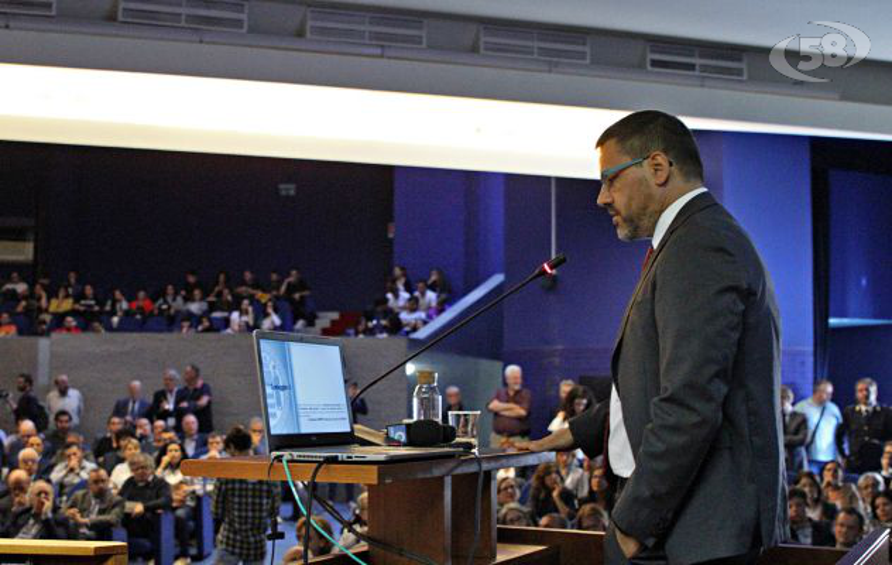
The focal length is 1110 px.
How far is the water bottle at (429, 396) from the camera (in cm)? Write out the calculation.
Opposite edges: (427, 369), (427, 419)
Physical size ≈ 11.7 cm
Apparent size = 419 - 369 = 50 px
Depth = focal length × physical size / apparent size = 1110 × 11.7 / 50 = 259.7 cm
